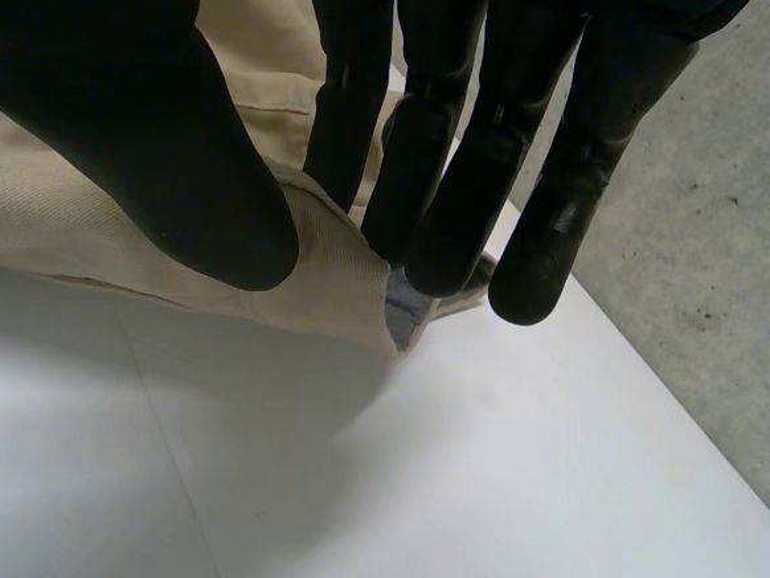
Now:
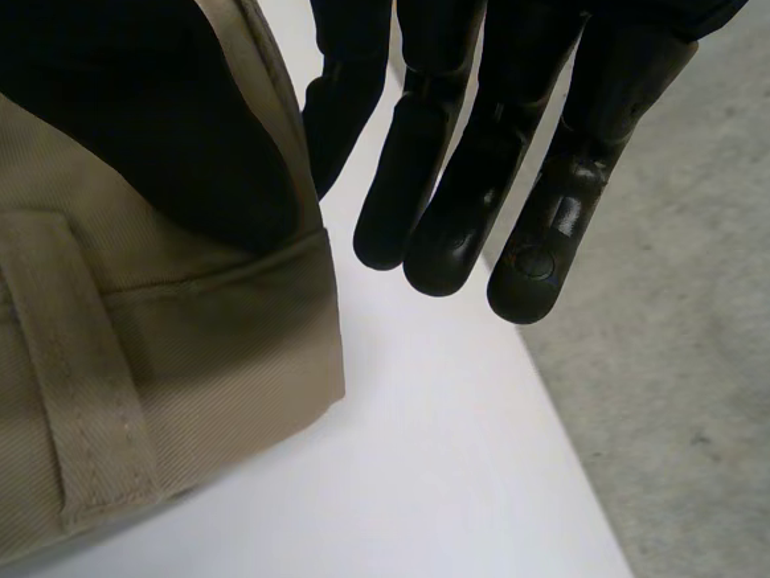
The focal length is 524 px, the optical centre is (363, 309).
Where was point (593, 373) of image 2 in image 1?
[765, 426]
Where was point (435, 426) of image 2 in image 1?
[623, 499]
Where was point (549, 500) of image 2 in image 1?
[753, 561]
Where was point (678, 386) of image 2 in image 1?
out of view
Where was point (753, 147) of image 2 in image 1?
out of view
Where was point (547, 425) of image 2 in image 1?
[728, 484]
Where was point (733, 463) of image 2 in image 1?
out of view
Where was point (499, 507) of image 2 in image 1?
[701, 568]
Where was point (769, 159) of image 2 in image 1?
out of view
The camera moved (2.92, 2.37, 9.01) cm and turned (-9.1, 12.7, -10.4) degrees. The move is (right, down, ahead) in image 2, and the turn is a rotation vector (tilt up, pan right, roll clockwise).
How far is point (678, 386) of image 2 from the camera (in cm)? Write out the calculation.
Same point in image 1: out of view, so can't triangulate
Depth by eye ~ 46.5 cm
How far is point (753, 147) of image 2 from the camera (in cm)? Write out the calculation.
Same point in image 1: out of view, so can't triangulate
Depth by eye ~ 42.7 cm
